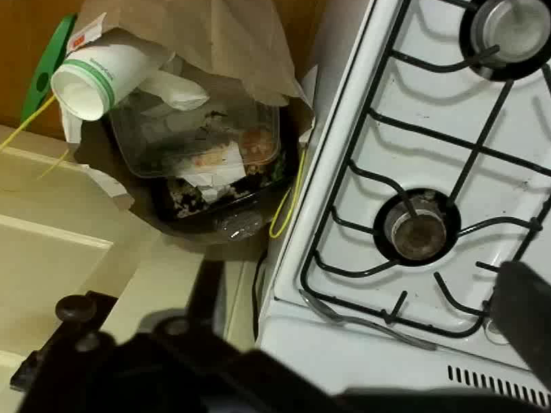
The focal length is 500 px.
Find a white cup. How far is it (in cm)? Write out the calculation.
Position in the image: (104, 70)
Opposite edges: (61, 105), (141, 39)
Size in the image = √((141 − 61)² + (105 − 39)²) = 104 px
Actual size ≈ 11.6 cm
Depth = focal length × actual size ÷ size in the image = 500 × 11.6 ÷ 104 = 55.8 cm
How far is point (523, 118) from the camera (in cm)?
52.6
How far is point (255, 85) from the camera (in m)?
0.67
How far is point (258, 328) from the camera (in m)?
0.65
